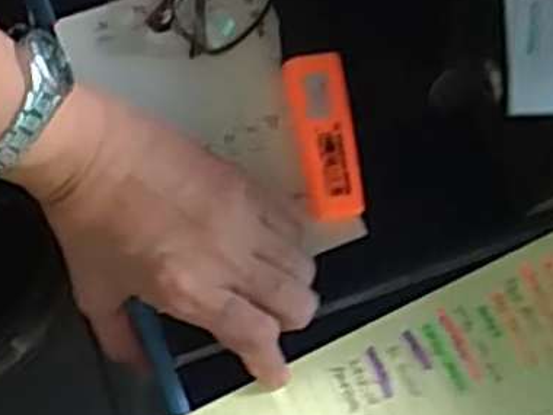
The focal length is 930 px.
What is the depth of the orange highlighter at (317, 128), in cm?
41.3
